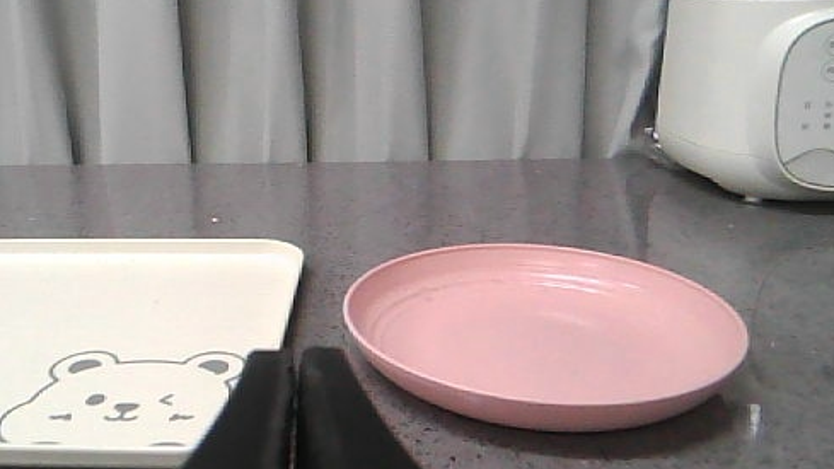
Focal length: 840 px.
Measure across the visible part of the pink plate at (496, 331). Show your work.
Actual span ≈ 18.6 cm
Edge pixels: (345, 315), (741, 359)
Span in pixels = √((741 - 345)² + (359 - 315)²) = 398 px
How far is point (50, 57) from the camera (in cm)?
89.2
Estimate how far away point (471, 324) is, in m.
0.468
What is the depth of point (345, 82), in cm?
88.9
